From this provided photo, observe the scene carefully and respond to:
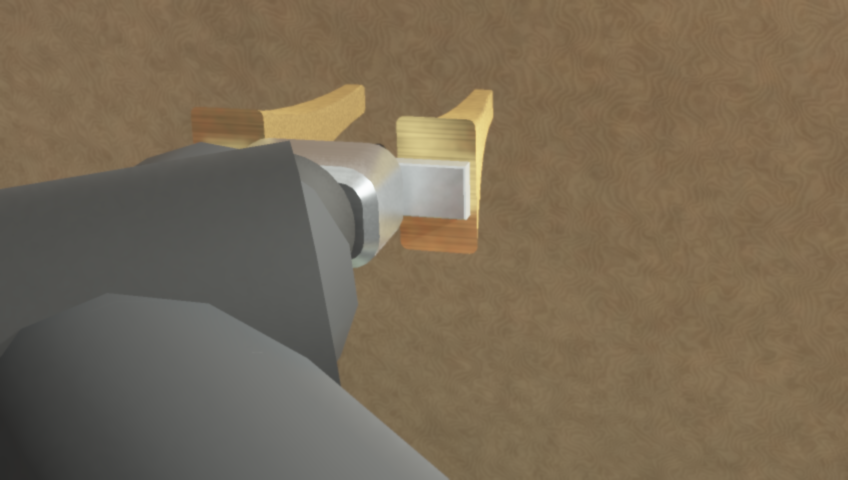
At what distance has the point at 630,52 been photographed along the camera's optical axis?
0.559 meters

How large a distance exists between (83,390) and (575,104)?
15.95 inches

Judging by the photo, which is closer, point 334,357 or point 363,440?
point 363,440

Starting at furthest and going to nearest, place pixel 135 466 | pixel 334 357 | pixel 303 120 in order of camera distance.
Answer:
1. pixel 303 120
2. pixel 334 357
3. pixel 135 466

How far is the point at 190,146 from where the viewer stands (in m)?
0.333

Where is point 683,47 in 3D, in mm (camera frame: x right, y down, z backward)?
(104, -77, -546)

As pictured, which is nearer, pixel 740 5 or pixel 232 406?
pixel 232 406

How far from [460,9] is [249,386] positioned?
0.395 metres

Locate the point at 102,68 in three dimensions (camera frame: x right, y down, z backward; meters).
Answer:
(-0.170, -0.091, -0.723)

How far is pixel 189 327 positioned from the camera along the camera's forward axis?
0.231 meters

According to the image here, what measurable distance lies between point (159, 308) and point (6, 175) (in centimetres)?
64.4

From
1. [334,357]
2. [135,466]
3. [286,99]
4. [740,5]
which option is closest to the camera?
[135,466]

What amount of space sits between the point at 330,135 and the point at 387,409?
394 mm

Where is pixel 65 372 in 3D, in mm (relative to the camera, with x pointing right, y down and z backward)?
(-58, 22, -222)

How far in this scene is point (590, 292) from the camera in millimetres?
681

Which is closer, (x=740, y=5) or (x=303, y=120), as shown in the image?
(x=303, y=120)

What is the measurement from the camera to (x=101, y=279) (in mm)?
245

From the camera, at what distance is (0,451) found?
219 millimetres

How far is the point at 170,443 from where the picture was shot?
19.5cm

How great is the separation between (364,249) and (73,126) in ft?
1.428

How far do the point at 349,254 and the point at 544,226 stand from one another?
33.6cm

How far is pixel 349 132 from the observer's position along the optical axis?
67.3 cm

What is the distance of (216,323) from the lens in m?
0.235
